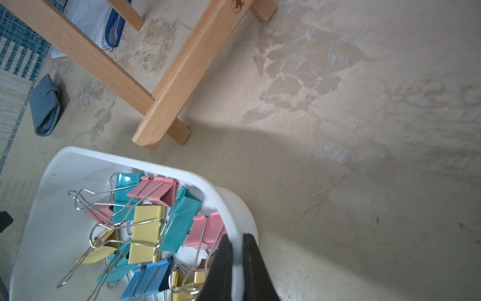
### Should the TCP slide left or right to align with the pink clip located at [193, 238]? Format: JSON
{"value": "left"}

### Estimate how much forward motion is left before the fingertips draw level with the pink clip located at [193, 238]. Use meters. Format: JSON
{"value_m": 0.033}

